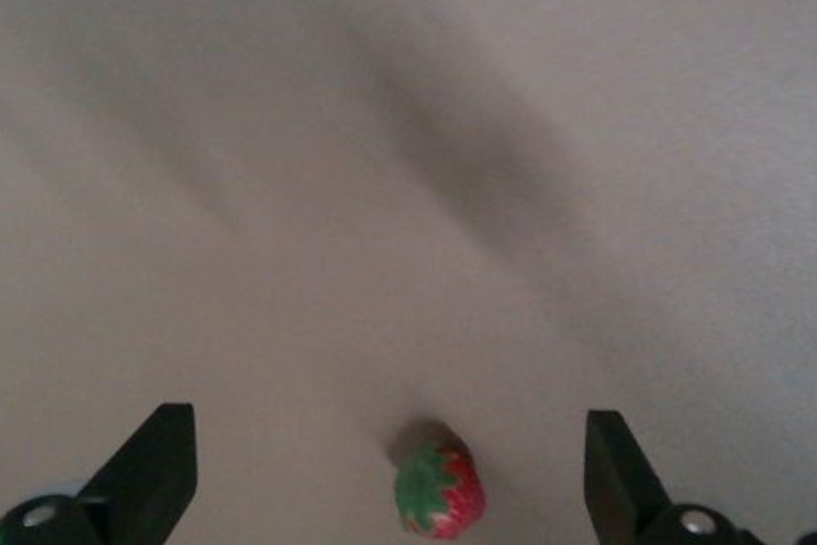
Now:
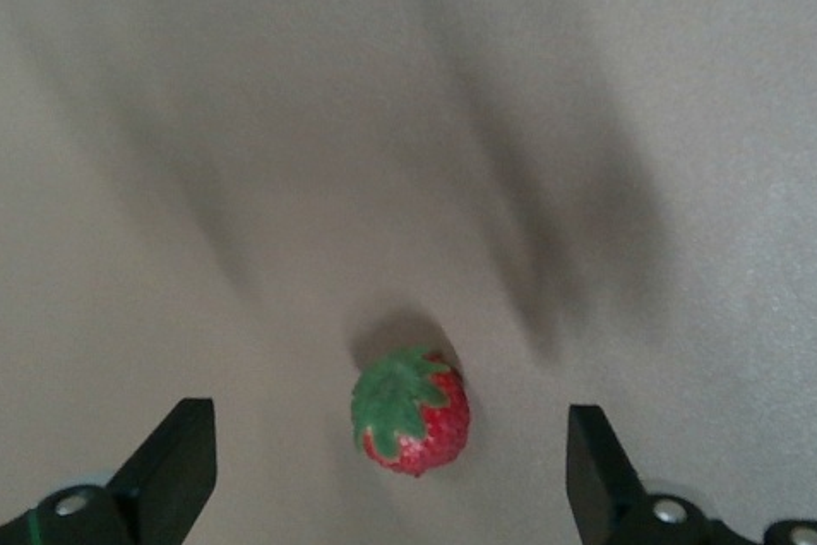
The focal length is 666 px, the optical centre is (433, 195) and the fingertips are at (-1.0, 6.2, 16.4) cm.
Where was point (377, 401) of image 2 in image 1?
[412, 494]
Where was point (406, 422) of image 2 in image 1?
[433, 504]
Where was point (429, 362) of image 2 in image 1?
[440, 455]
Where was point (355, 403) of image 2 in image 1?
[397, 497]
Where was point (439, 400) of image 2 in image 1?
[453, 482]
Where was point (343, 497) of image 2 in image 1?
out of view
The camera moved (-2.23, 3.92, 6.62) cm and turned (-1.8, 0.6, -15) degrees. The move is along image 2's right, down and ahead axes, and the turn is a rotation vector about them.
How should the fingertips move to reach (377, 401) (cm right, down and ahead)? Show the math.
Match in image 1: (412, 494)
Lens distortion: small
With the camera's turn undone = (412, 494) rotated by (1.8, -0.6, 15) degrees = (332, 453)
Parallax in y = 453 - 401 = 52 px
Pixels from centre = 453 - 195 = 258 px
Depth = (focal length · move down - pixels from centre · move ahead) / parallax = (666 · 3.92 - 258 · 6.62) / 52 = (2610.72 - 1707.96) / 52 = 902.76 / 52 = 17.4 cm
Right of the camera = (x - centre x) · depth / focal length = (377 - 433) · 17.4 / 666 = -1.5 cm
Down from the camera = (y - centre y) · depth / focal length = (401 - 195) · 17.4 / 666 = 5.4 cm
Offset = (right, down, depth) - fingertips = (-1.5, 5.4, 17.4) - (-1.0, 6.2, 16.4) = (-0.5, -0.8, 1.0) cm
Is that point where the fingertips would close? maybe
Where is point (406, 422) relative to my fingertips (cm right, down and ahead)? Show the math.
Match in image 1: (433, 504)
Lens distortion: small
With the camera's turn undone = (433, 504) rotated by (1.8, -0.6, 15) degrees = (350, 468)
Parallax in x = 350 - 406 = -56 px
Pixels from centre = 350 - 433 = -83 px
Depth = (focal length · move right - pixels from centre · move ahead) / parallax = (666 · (-2.23) - (-83) · 6.62) / (-56) = (-1485.18 - (-549.46)) / (-56) = -935.72 / (-56) = 16.7 cm
Right of the camera = (x - centre x) · depth / focal length = (406 - 433) · 16.7 / 666 = -0.7 cm
Down from the camera = (y - centre y) · depth / focal length = (422 - 195) · 16.7 / 666 = 5.7 cm
Offset = (right, down, depth) - fingertips = (-0.7, 5.7, 16.7) - (-1.0, 6.2, 16.4) = (0.3, -0.5, 0.3) cm
Is that point where the fingertips would close? yes
